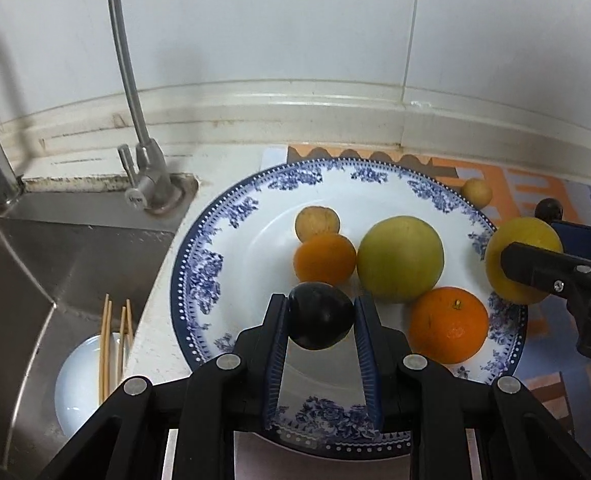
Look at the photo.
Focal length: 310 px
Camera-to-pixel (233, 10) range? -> Around 217 millimetres.
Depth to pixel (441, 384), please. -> The camera is 65 millimetres from pixel (441, 384).
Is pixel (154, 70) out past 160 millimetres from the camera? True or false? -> true
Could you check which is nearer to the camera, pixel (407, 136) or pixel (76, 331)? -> Going with pixel (76, 331).
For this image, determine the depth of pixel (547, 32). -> Looks like 176 millimetres.
